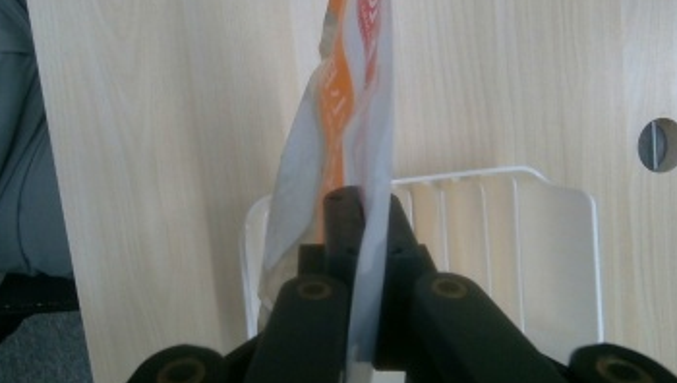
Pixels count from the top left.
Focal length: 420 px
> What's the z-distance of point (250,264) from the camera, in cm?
33.1cm
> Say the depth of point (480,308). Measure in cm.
6.8cm
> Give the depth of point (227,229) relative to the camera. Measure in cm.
32.7cm
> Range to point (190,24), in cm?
31.2cm
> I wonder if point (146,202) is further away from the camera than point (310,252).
yes
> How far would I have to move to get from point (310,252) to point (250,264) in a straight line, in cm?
25.3cm
